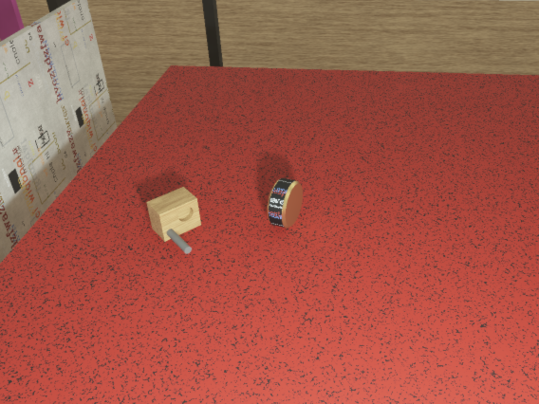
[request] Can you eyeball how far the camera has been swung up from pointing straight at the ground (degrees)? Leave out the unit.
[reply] 54
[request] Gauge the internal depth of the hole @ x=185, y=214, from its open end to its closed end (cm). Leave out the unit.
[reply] 1.1
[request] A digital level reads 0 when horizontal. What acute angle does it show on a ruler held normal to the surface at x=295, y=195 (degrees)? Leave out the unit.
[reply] 0
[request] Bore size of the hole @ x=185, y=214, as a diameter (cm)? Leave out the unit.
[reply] 2.9
